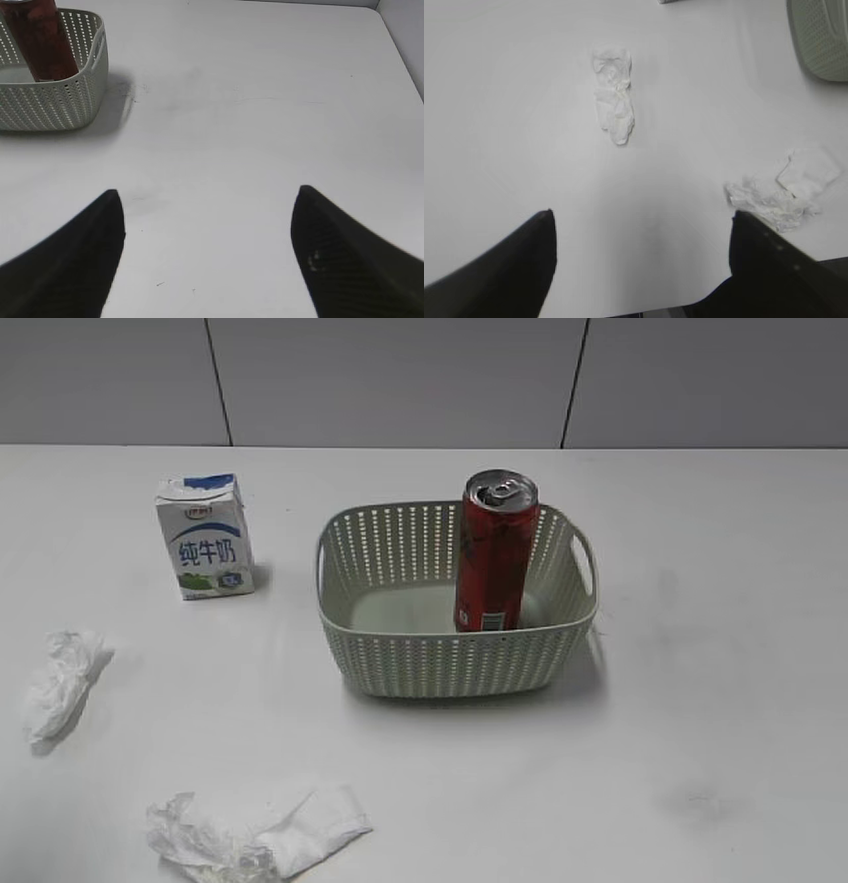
The basket near column 820, row 40 closer than 46 cm to the fingertips?
A. No
B. Yes
B.

